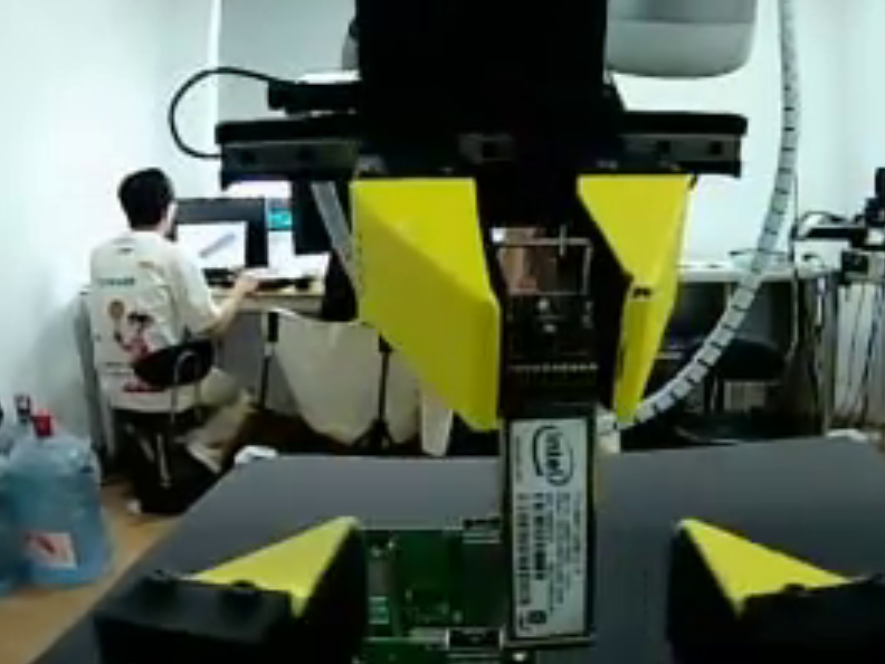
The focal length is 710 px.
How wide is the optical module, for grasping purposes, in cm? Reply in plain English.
The breadth of the optical module is about 1.3 cm.

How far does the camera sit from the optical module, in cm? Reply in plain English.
The camera's distance to the optical module comes out to 9.7 cm.

